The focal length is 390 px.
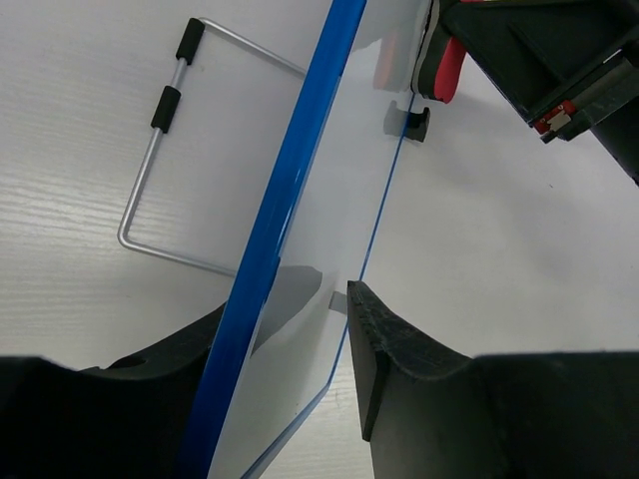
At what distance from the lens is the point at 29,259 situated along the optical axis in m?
0.207

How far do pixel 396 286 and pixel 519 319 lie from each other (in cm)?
13.9

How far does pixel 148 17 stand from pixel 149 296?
0.170 metres

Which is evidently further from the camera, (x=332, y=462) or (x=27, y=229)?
(x=332, y=462)

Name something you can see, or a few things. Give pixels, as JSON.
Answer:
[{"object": "bent wire stand", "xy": [146, 169]}]

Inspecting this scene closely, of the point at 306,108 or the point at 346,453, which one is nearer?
the point at 306,108

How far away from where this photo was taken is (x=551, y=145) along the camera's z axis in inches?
15.11

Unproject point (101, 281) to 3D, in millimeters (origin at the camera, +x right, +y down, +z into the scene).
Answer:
(-126, 21, 221)

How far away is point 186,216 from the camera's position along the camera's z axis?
0.790ft

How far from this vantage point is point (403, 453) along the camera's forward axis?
0.063 meters

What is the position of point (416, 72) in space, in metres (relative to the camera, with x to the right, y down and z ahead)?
(0.058, -0.106, 0.237)

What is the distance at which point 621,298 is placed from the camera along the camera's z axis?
42.2 cm

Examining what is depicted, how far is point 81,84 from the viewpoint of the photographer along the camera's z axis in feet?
0.722

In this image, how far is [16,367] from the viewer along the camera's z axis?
0.033 m

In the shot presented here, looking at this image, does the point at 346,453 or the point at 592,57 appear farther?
the point at 346,453

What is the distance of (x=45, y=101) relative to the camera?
0.213m

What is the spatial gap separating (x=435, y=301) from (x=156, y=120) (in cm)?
24.2

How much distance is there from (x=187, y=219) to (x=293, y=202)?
0.182 meters
